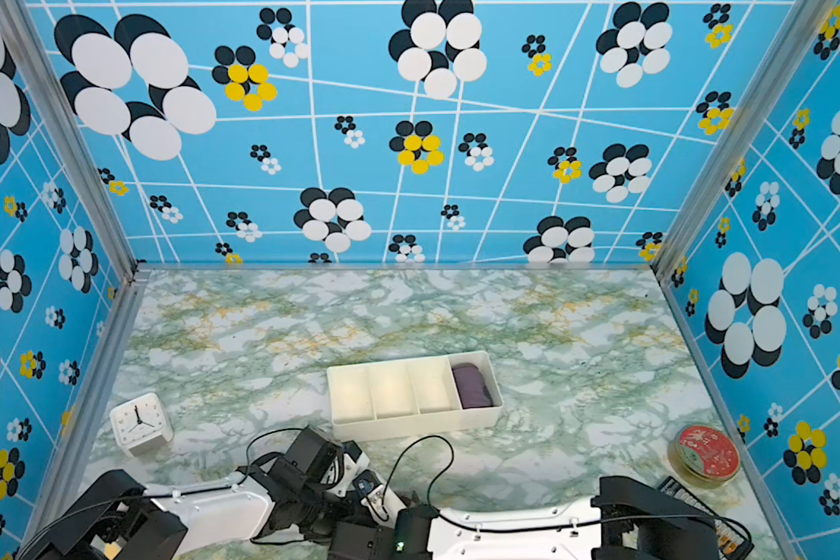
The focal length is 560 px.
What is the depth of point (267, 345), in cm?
109.7
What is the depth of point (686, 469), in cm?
89.8
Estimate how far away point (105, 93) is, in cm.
95.7
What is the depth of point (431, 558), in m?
0.560
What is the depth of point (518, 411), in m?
0.998
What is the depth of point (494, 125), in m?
1.008
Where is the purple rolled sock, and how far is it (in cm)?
(471, 386), 97.0 cm
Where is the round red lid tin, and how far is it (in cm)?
(701, 456), 90.3 cm
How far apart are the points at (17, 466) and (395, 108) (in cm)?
86.7
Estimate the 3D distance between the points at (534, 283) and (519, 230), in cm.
11.9
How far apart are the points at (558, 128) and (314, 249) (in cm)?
55.3
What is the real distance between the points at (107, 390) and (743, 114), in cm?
123.3
